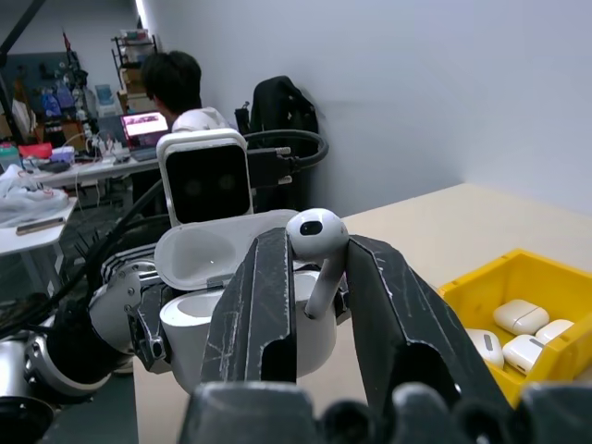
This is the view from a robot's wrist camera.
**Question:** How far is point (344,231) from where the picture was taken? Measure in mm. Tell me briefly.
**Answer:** Along the camera's viewing axis, point (344,231) is 97 millimeters out.

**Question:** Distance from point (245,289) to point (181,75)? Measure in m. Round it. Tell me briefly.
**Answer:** The vector from point (181,75) to point (245,289) has a length of 1.34 meters.

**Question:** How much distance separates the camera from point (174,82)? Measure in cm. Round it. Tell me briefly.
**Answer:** Measured from the camera, point (174,82) is 125 centimeters away.

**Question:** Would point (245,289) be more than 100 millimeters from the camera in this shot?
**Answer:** No

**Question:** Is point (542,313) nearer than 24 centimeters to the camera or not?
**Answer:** No

